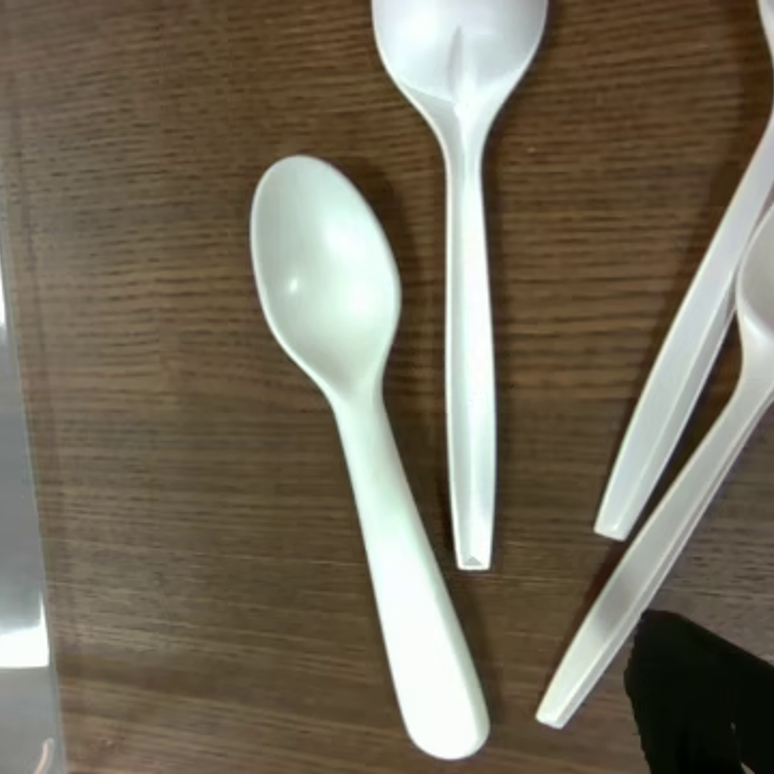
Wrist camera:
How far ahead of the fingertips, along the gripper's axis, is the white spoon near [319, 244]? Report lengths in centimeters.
About 9.1 cm.
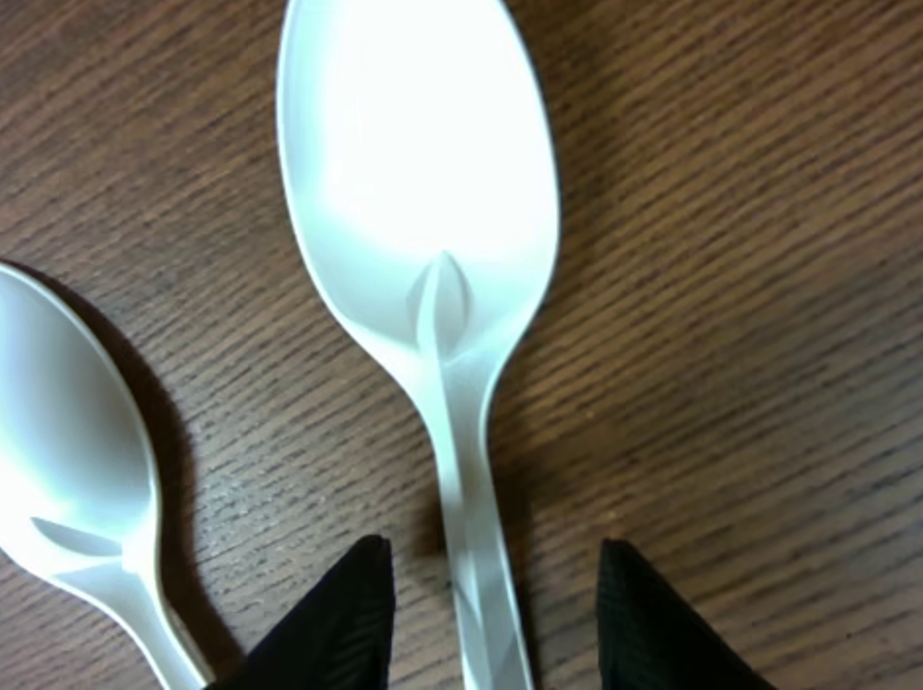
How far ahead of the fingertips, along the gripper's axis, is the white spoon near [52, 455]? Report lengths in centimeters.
About 1.5 cm.
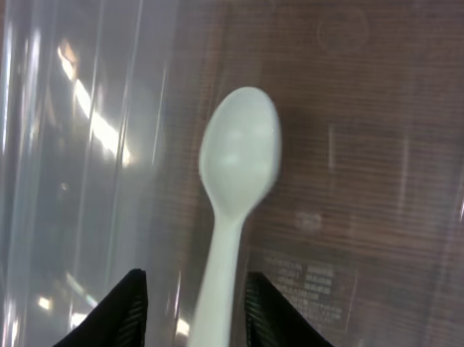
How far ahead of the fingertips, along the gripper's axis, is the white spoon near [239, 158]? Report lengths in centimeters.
About 5.8 cm.
